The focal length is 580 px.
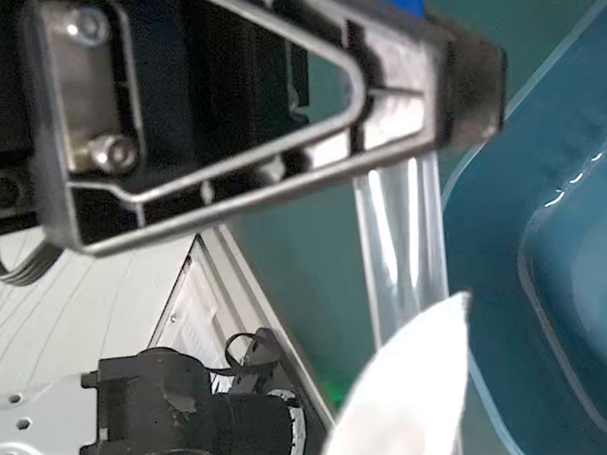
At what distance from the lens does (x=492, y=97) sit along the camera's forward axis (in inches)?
3.49

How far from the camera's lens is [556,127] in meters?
0.272

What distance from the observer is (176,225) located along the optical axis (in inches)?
4.33

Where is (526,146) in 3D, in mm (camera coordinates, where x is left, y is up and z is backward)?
(-114, 38, -275)

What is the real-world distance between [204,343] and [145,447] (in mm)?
258

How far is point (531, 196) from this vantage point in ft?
0.965

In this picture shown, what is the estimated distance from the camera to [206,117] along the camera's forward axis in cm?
11.9

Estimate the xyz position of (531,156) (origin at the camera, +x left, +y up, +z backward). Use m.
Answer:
(-0.118, 0.035, -0.280)

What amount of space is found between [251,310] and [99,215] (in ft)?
1.446

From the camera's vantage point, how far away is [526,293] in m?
0.296

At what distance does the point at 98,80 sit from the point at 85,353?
646 millimetres

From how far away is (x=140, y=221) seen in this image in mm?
114

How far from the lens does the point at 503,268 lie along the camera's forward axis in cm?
29.5
